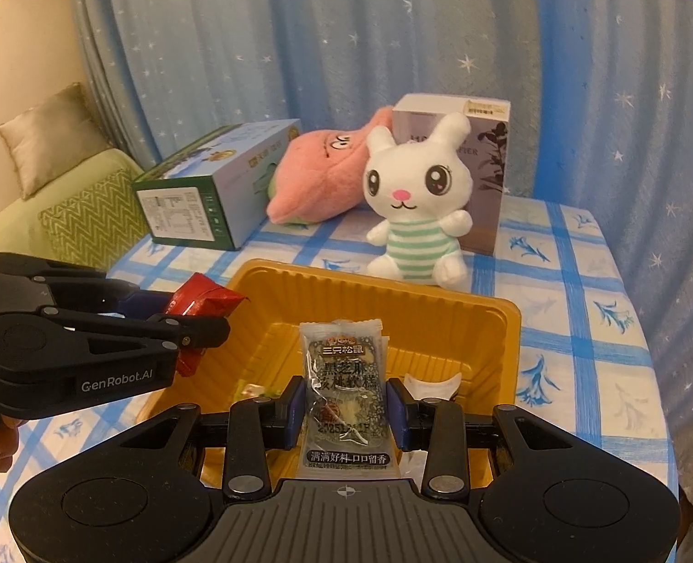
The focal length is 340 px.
the spot at (500, 360) distance from viewpoint (centimeters) = 23.5
the spot at (92, 148)–the spot at (271, 376) distance (centimeters) = 137.8
deeper of the spot at (562, 376) and the spot at (92, 148) = spot at (92, 148)
